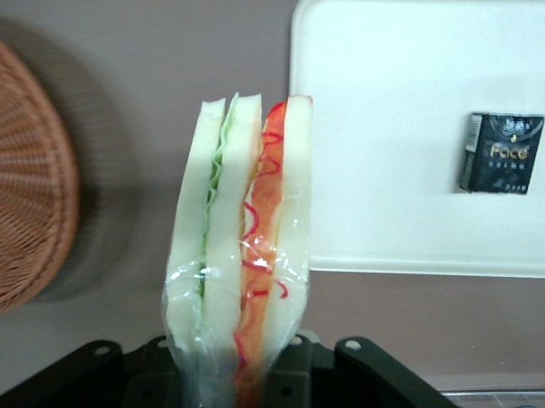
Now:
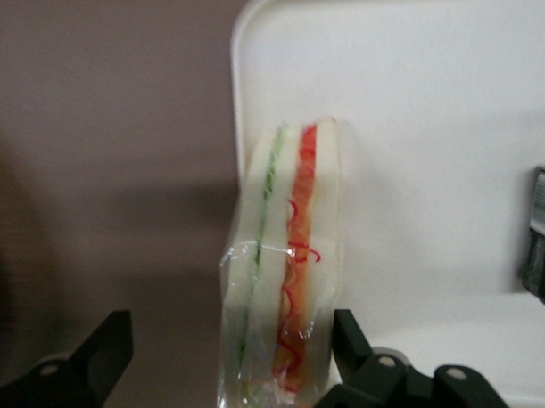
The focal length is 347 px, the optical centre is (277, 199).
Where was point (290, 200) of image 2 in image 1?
moved
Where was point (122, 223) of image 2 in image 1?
hidden
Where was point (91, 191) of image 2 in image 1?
[177, 114]
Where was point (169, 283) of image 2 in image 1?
hidden
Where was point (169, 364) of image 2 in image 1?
hidden
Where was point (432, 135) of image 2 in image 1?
[412, 88]
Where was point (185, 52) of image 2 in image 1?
[258, 19]
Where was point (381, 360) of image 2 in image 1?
on the gripper
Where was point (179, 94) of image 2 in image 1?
[251, 49]
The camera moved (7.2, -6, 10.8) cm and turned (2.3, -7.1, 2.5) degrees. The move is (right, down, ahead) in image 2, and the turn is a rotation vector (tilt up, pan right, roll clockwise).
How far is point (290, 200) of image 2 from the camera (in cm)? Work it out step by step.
Same point in image 1: it moved, so can't triangulate
Depth by eye ~ 15.9 cm
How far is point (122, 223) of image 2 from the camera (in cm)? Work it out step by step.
Same point in image 1: hidden, so can't triangulate
Depth by eye ~ 24.2 cm
